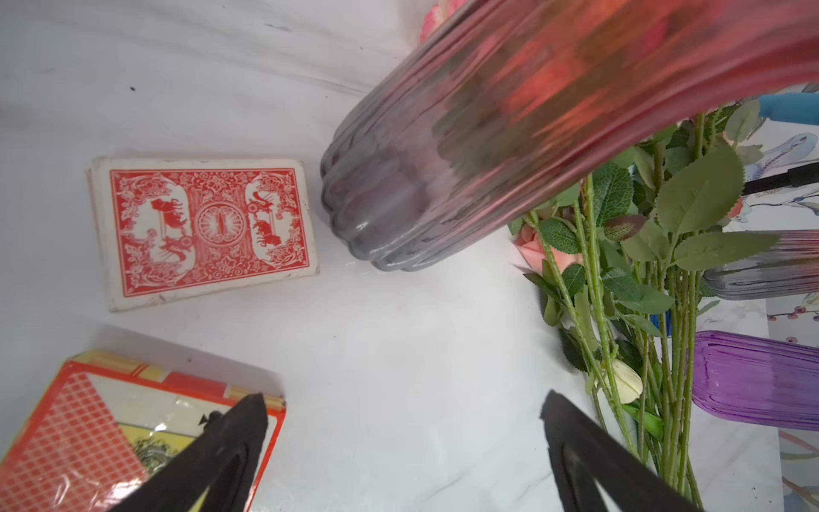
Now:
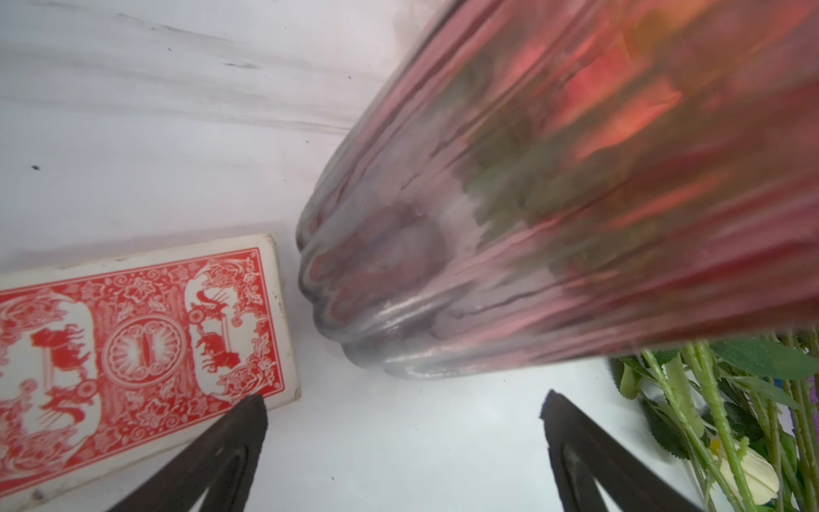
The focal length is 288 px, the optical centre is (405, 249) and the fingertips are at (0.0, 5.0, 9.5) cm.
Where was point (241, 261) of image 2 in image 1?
[282, 176]
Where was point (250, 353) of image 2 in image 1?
[287, 238]
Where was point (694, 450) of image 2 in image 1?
[590, 364]
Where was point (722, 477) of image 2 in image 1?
[606, 385]
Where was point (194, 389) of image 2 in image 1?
[252, 254]
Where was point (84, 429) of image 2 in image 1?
[186, 265]
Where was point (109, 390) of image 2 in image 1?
[199, 245]
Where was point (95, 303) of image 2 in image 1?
[188, 187]
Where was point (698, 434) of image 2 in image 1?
[591, 350]
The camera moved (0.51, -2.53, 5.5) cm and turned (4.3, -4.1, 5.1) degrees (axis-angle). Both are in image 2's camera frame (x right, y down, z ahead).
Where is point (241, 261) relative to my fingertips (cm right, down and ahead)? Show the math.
Match in image 1: (282, 176)
Lens distortion: small
Without the rotation = (282, 176) rotated by (-4.3, 4.1, -5.1) degrees = (302, 210)
Disparity in x = 302 − 241 = 61 px
Pixels from centre = 302 − 405 = -103 px
Depth = (focal length × move right − pixels from centre × move ahead) / disparity = (288 × 0.51 − (-103) × 5.5) / 61 = (146.88 − (-566.5)) / 61 = 713.38 / 61 = 11.7 cm
Right of the camera = (x − centre x) × depth / focal length = (241 − 405) × 11.7 / 288 = -6.7 cm
Down from the camera = (y − centre y) × depth / focal length = (261 − 249) × 11.7 / 288 = 0.5 cm
From the fingertips = (right, down, depth) − fingertips = (-6.7, 0.5, 11.7) − (0.0, 5.0, 9.5) = (-6.7, -4.5, 2.2) cm
Is that point where the fingertips would close? no
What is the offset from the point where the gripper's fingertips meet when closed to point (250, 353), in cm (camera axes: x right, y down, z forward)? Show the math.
Match in image 1: (287, 238)
Lens distortion: small, but non-square pixels can throw off triangulation
Depth ≈ 11.0 cm
Right of the camera ≈ -5.9 cm
Down from the camera ≈ 3.7 cm
From the fingertips = (right, down, depth) − fingertips = (-5.9, 3.7, 11.0) − (0.0, 5.0, 9.5) = (-5.9, -1.3, 1.5) cm
Is that point where the fingertips would close? no
